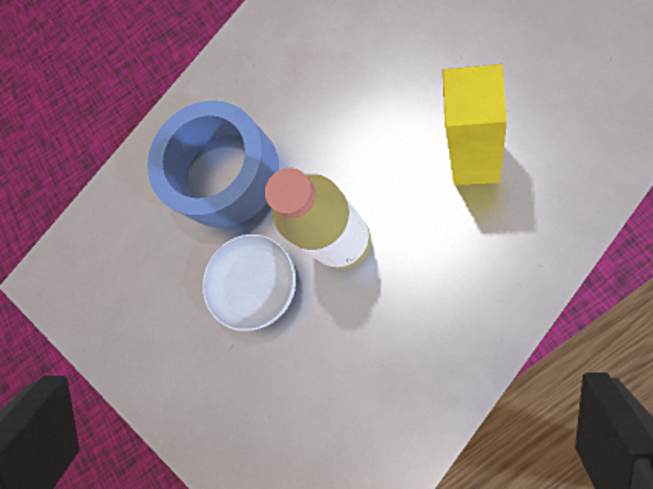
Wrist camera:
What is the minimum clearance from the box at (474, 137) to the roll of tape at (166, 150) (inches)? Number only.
6.3
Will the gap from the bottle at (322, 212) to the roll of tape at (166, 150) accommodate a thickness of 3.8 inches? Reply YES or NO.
NO
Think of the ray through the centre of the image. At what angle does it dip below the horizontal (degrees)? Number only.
72
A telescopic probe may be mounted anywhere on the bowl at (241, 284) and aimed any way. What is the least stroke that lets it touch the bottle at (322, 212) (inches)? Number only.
0.7
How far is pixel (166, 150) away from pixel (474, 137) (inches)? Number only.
11.0
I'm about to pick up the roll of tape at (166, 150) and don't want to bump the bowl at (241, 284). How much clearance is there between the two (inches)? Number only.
0.8
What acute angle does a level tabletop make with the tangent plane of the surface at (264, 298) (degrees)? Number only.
0
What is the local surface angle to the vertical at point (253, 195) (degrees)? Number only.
1
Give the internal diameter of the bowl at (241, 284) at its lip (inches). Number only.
3.1
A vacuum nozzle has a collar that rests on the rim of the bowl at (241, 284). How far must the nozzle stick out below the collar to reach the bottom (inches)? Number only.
0.7
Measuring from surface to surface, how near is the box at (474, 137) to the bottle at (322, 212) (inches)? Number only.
3.2
